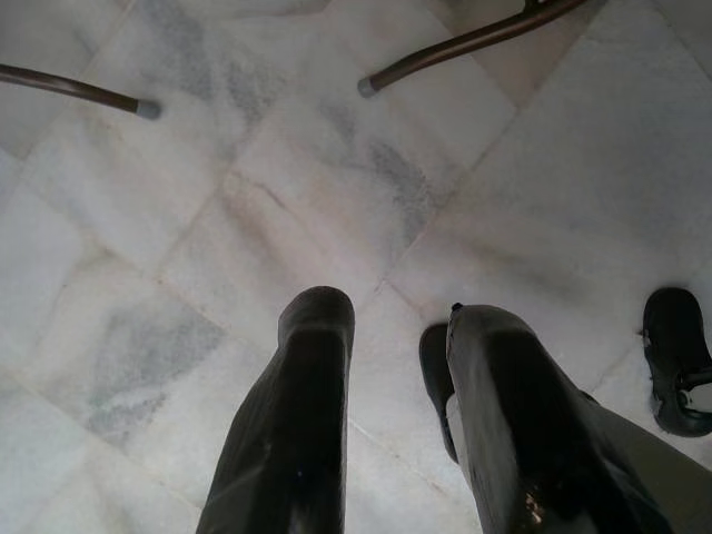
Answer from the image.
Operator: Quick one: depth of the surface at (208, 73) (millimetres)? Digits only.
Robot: 680
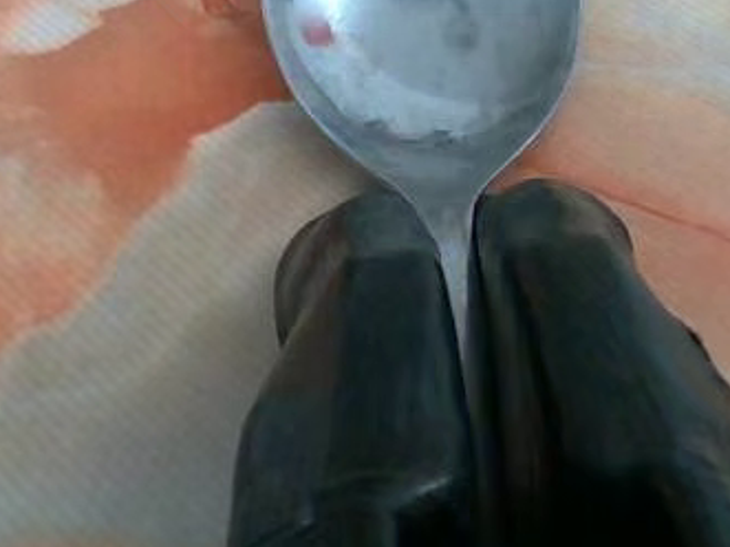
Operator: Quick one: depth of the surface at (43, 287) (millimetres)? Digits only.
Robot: 108
